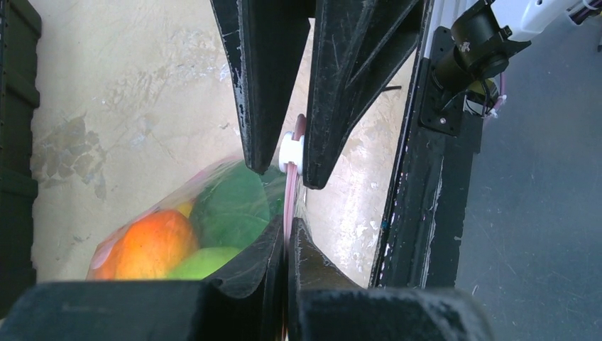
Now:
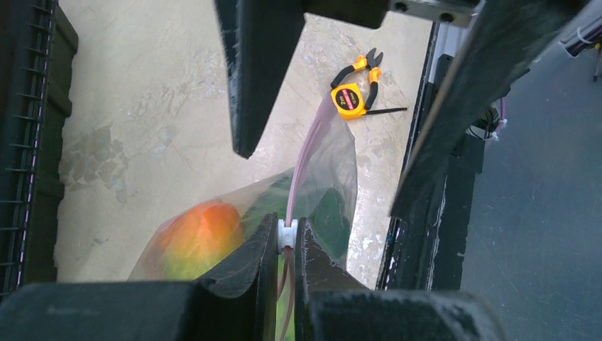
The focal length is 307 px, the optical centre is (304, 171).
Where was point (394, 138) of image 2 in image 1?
[388, 119]
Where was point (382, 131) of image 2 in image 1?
[375, 111]
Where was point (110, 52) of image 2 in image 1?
[78, 34]
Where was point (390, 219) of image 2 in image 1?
[384, 204]
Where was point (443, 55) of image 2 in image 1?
[439, 27]
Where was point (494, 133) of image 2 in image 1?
[493, 110]
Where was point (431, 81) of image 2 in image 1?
[426, 56]
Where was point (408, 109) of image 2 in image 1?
[402, 88]
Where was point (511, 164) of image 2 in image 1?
[510, 142]
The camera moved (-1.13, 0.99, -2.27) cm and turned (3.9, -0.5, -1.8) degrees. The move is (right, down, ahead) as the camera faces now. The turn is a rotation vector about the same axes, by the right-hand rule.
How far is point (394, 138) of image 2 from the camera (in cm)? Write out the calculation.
In image 1: (388, 119)
Lens distortion: small
Corrected for the turn = (388, 119) rotated by (-3.9, 0.5, 1.8) degrees = (391, 143)
Disparity in y = 143 - 138 = 5 px, too small to triangulate
Depth ≈ 51.4 cm
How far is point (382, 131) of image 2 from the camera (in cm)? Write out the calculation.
In image 1: (375, 111)
Lens distortion: small
Corrected for the turn = (375, 111) rotated by (-3.9, 0.5, 1.8) degrees = (379, 135)
Disparity in y = 135 - 131 = 4 px, too small to triangulate
Depth ≈ 51.4 cm
